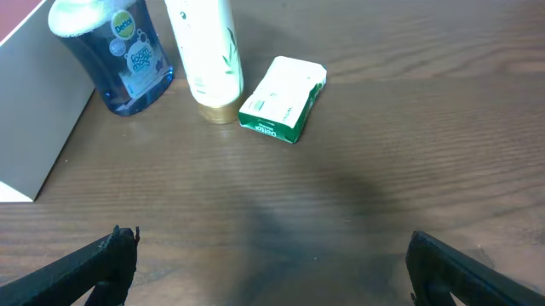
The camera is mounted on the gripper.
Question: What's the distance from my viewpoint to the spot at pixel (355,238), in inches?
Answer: 7.9 in

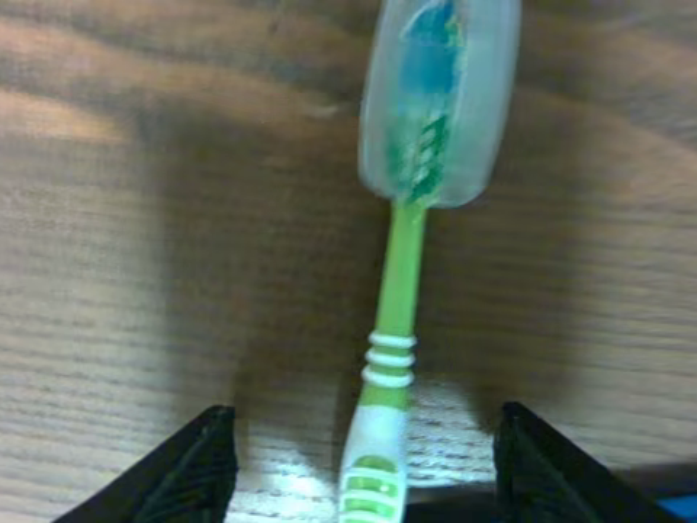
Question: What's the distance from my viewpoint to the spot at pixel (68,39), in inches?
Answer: 3.4 in

